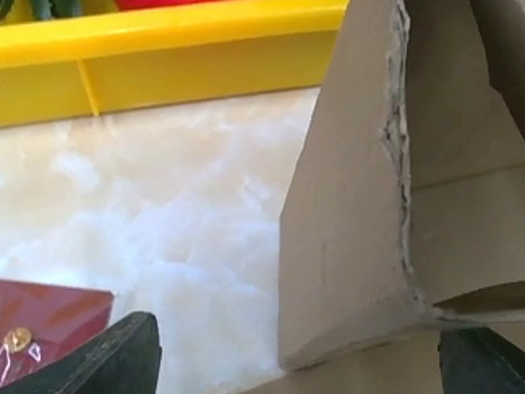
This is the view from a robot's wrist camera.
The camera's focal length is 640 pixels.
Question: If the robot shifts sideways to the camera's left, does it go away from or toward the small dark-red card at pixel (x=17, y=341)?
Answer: toward

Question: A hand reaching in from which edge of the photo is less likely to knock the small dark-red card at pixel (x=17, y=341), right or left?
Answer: right

